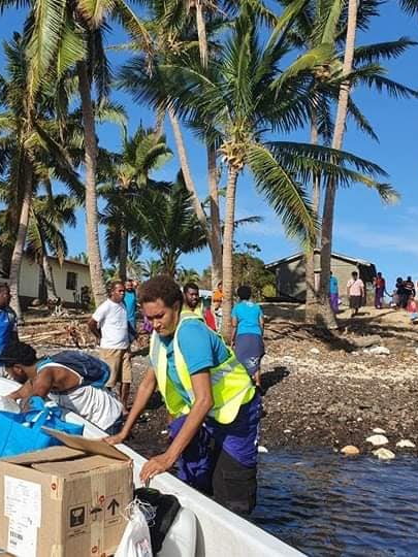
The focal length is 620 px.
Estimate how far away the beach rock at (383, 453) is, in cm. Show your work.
Edges: (371, 451), (395, 456)
True size ≈ 30.3 cm
Size in pixels = √((395 − 371)² + (456 − 451)²) = 25 px
Distance from the camera = focal length × true size ÷ size in pixels = 620 × 30.3 ÷ 25 = 751.4 cm
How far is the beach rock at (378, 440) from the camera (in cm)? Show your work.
Edges: (365, 440), (388, 439)
True size ≈ 30.4 cm
Size in pixels = √((388 − 365)² + (440 − 439)²) = 23 px
Distance from the camera = focal length × true size ÷ size in pixels = 620 × 30.4 ÷ 23 = 819.5 cm
